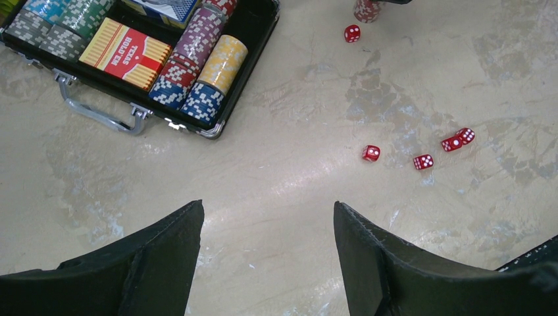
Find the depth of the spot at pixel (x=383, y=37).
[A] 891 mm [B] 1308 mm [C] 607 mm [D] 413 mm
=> [D] 413 mm
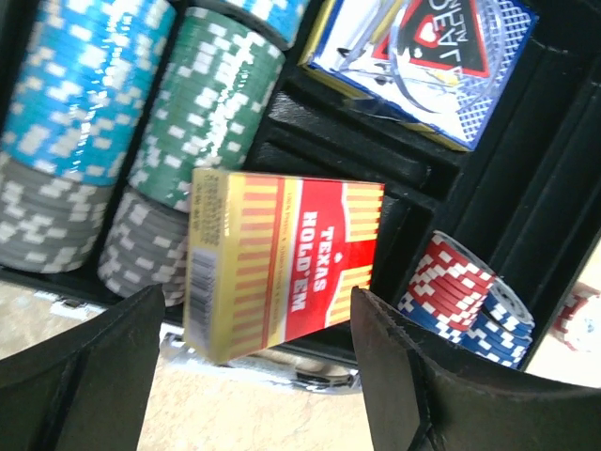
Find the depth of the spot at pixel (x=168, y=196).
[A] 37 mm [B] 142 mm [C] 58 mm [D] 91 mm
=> [B] 142 mm
